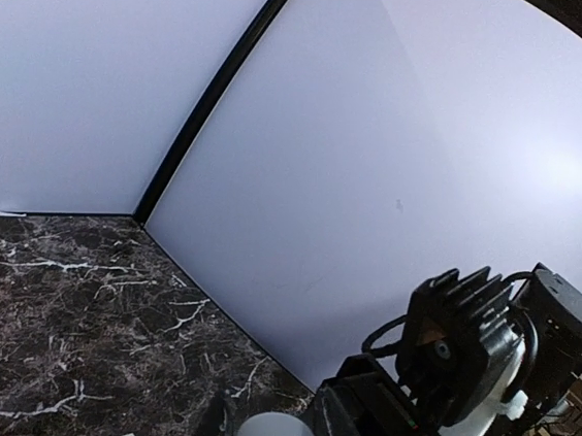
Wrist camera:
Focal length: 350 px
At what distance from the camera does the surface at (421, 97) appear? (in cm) 65.3 cm
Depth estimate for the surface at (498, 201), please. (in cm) 59.9 cm
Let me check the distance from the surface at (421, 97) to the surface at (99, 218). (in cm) 73.6 cm
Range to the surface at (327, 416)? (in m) 0.076 m
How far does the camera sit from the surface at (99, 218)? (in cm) 71.6 cm
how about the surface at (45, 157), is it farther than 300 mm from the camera yes
